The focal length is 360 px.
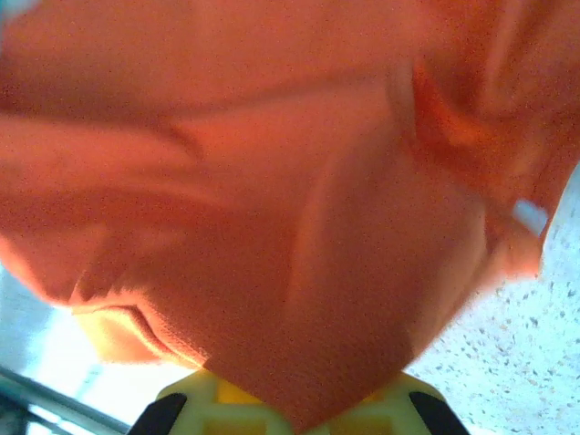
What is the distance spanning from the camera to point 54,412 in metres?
0.370

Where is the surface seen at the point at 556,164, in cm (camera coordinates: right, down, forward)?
(13.7, -2.7, 18.1)

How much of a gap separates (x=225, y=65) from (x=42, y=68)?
0.191 meters

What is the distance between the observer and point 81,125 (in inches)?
10.80

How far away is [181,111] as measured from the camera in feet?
0.878

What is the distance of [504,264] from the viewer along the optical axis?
19.1cm

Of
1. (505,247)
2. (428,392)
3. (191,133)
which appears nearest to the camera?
(428,392)

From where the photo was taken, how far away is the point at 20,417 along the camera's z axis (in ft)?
1.284

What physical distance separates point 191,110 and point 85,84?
0.118 m

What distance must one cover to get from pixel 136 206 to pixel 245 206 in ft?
0.251

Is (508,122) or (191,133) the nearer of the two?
(508,122)

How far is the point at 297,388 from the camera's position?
0.210 ft

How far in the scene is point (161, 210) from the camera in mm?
236

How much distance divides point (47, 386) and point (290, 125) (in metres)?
0.382

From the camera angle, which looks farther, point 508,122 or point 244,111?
point 244,111

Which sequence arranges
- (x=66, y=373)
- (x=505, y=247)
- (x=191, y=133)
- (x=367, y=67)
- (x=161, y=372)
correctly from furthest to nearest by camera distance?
(x=66, y=373) → (x=161, y=372) → (x=191, y=133) → (x=367, y=67) → (x=505, y=247)

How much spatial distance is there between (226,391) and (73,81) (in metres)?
0.338

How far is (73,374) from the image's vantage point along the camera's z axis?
1.176ft

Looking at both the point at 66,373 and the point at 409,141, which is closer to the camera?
the point at 409,141

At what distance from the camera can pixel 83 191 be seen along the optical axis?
0.252 metres

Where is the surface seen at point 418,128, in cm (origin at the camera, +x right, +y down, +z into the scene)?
(7.5, -5.2, 20.8)

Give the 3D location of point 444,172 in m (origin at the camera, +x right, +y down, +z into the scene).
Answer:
(0.084, -0.024, 0.194)

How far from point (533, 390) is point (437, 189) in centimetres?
12.0
